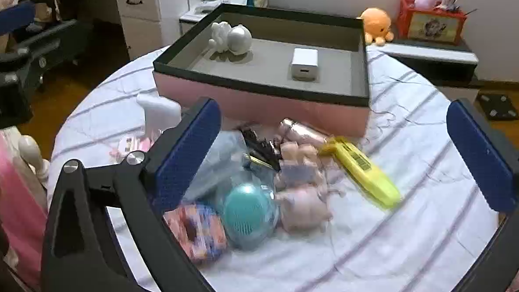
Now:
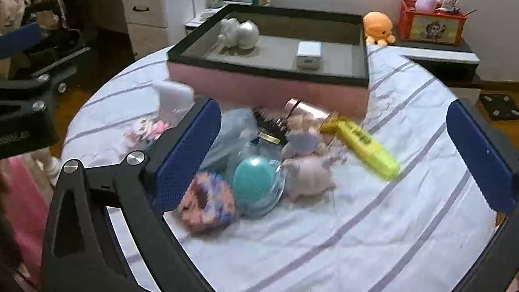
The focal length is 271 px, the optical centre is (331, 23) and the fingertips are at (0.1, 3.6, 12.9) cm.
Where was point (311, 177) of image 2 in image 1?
[306, 211]
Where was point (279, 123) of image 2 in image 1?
[272, 145]
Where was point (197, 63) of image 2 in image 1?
[185, 75]
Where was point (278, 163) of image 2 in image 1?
[272, 191]
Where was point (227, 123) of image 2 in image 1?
[216, 149]
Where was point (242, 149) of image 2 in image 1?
[234, 175]
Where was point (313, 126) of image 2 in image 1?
[308, 158]
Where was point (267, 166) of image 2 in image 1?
[260, 194]
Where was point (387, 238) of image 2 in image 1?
[385, 271]
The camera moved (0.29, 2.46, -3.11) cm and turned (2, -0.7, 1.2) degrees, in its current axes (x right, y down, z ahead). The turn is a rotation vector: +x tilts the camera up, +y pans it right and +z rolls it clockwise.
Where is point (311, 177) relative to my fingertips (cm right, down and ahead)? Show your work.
Match in image 1: (306, 211)
Lens distortion: too large to triangulate
Depth by eye ≈ 20.3 cm
Right of the camera ≈ -1.7 cm
Down from the camera ≈ 13.0 cm
Offset = (right, down, depth) − fingertips = (-1.7, 13.0, 20.3) − (0.1, 3.6, 12.9) = (-1.8, 9.4, 7.4) cm
Between the fingers? no
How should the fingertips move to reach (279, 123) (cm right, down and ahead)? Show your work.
Match in image 1: (272, 145)
Lens distortion: too large to triangulate
Depth by eye ≈ 28.0 cm
Right of the camera ≈ -5.8 cm
Down from the camera ≈ 11.0 cm
Offset = (right, down, depth) − fingertips = (-5.8, 11.0, 28.0) − (0.1, 3.6, 12.9) = (-5.9, 7.4, 15.1) cm
Between the fingers? no
